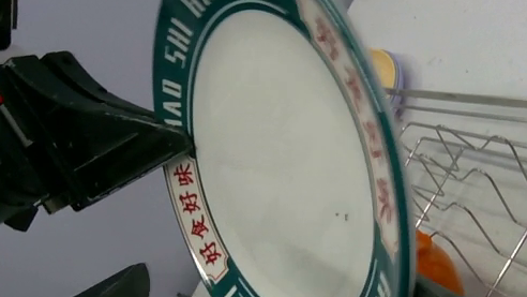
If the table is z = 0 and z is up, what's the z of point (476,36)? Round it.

about 0 inches

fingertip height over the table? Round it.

about 11 inches

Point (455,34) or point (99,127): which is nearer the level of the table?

point (455,34)

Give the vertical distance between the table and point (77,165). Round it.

about 13 inches

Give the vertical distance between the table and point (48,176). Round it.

about 14 inches

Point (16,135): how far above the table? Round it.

about 15 inches

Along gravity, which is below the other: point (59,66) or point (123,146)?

point (123,146)

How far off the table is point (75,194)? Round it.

about 13 inches

